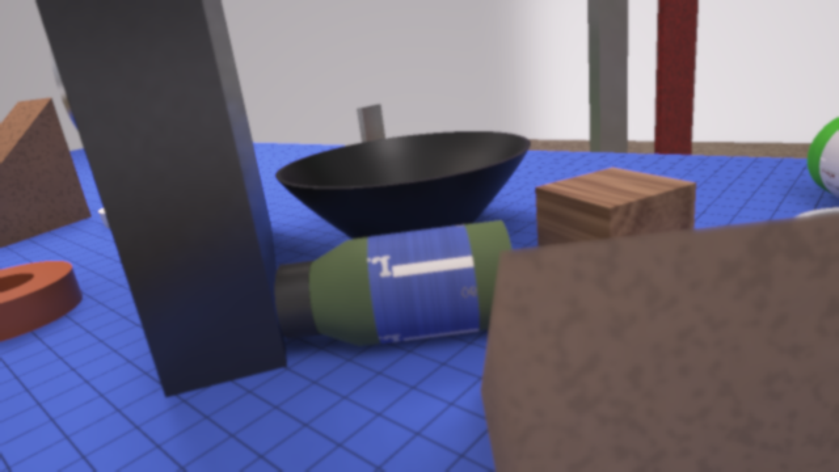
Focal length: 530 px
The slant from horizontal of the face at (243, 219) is 90 deg.
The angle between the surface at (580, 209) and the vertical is 0 deg.
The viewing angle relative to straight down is 71 deg.
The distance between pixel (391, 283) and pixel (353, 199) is 7.1cm.
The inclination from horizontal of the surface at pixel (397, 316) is 83 deg.
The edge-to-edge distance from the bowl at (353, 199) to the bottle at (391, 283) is 2.9cm.
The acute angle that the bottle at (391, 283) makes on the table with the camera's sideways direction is 3 deg.
